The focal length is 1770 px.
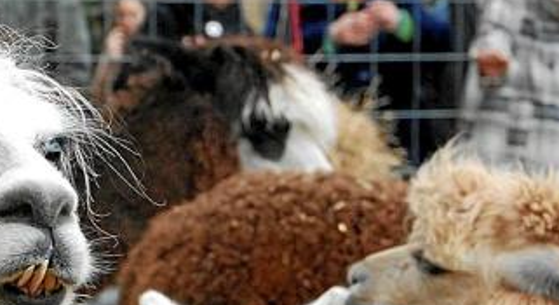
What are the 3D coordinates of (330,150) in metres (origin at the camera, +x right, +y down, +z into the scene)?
(0.20, -0.01, 6.94)

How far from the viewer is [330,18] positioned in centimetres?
776

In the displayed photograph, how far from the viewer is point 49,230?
106 inches

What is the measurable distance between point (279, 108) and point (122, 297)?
1666 millimetres

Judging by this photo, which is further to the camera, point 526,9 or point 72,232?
point 526,9

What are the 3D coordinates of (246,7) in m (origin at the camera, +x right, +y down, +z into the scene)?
(-0.16, -0.71, 8.72)

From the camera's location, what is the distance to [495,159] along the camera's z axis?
23.7ft

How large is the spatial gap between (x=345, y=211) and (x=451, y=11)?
303 centimetres

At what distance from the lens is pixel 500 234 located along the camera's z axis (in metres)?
4.08

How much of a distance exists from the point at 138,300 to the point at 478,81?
9.40 feet

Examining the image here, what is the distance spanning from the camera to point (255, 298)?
193 inches

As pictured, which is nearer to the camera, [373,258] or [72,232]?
[72,232]

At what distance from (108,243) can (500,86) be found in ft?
7.09

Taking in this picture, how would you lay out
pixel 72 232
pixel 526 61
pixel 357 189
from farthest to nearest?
1. pixel 526 61
2. pixel 357 189
3. pixel 72 232

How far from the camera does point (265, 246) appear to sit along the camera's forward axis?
4.90 metres

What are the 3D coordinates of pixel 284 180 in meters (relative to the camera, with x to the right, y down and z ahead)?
(0.02, 0.08, 5.13)

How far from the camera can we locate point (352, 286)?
14.3ft

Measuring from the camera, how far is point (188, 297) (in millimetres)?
4930

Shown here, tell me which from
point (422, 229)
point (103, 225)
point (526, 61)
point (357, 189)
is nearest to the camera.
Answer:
point (422, 229)

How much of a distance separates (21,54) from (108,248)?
9.62ft

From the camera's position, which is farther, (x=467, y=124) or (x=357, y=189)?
(x=467, y=124)

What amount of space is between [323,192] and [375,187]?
19 cm

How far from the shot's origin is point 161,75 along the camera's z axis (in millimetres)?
6870
